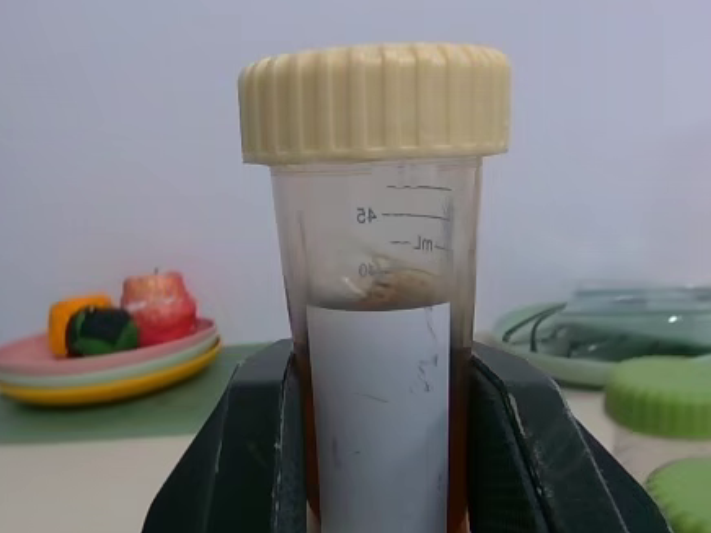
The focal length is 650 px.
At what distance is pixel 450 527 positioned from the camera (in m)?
0.088

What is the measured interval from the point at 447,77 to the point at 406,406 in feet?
0.128

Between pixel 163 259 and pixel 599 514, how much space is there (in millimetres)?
606

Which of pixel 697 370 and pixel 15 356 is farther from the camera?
pixel 15 356

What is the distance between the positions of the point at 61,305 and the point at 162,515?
59.3 cm

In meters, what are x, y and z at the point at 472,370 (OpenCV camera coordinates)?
(0.015, 0.014, 0.087)

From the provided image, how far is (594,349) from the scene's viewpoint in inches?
19.91

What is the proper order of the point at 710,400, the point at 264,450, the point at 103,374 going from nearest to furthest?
the point at 264,450, the point at 710,400, the point at 103,374

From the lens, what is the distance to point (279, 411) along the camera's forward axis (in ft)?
0.251

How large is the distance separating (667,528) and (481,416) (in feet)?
0.082

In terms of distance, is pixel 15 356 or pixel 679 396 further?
pixel 15 356

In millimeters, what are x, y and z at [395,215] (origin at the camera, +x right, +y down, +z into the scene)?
(5, -6, 77)

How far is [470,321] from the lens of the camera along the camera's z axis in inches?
3.42

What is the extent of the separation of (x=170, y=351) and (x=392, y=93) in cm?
47.2

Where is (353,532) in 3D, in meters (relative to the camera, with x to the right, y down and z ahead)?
(0.000, 0.035, 0.085)

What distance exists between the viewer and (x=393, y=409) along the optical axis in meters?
0.081

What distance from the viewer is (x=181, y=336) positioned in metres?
0.583

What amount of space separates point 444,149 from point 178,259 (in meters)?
0.583

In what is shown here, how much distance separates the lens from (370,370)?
0.263ft

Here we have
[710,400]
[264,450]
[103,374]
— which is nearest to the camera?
[264,450]

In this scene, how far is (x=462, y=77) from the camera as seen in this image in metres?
0.074

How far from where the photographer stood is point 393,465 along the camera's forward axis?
0.269ft
